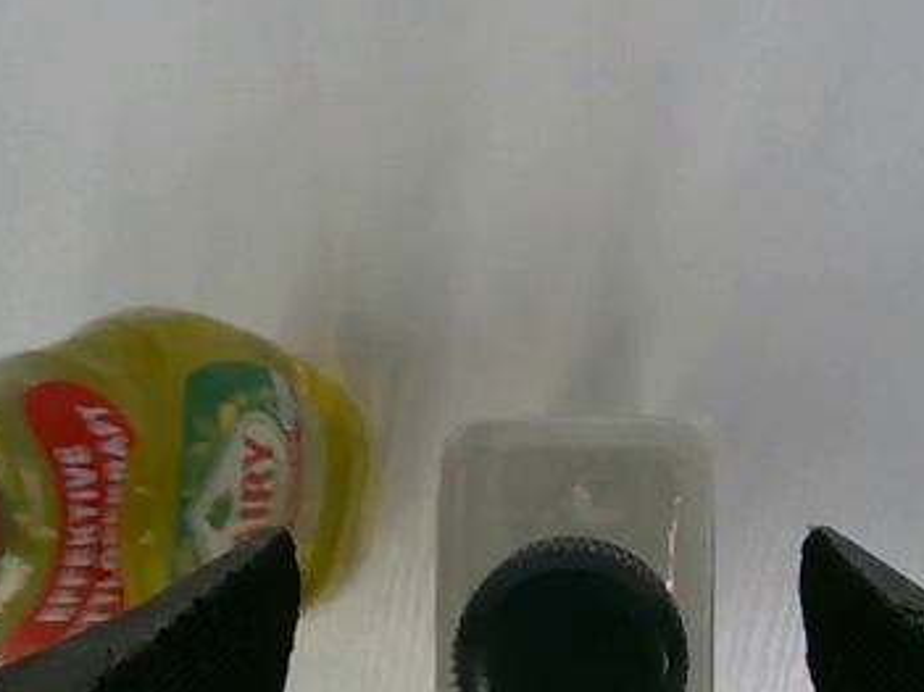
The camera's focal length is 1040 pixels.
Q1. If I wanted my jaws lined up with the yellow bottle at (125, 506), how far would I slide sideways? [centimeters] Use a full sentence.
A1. The arm's lateral step to align the jaws with the yellow bottle at (125, 506) is 7.4cm to the left.

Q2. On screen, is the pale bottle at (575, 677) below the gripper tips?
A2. Yes.

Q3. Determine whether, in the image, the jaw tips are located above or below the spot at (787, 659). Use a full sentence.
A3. The jaw tips appear above the spot at (787, 659) in the image.

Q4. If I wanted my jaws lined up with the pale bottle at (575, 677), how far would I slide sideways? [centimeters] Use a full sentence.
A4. The arm's lateral step to align the jaws with the pale bottle at (575, 677) is 0.4cm to the right.

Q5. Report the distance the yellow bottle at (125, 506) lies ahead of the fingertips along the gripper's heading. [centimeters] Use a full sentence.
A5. Measured along the approach axis, the fingertips are short of the yellow bottle at (125, 506) by 2.3cm.

